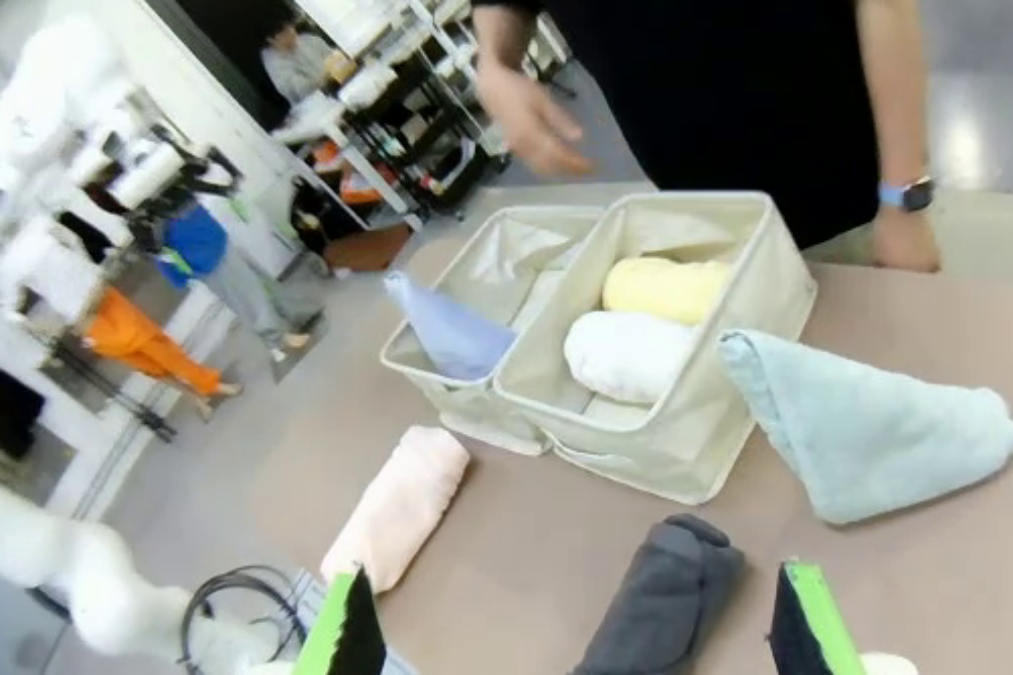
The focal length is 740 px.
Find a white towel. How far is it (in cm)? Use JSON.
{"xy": [401, 508], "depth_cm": 82.7}
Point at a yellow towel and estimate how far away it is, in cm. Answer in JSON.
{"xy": [656, 285], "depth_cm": 77.7}
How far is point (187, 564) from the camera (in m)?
2.886
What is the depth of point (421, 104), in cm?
327.3
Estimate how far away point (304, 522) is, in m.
1.017
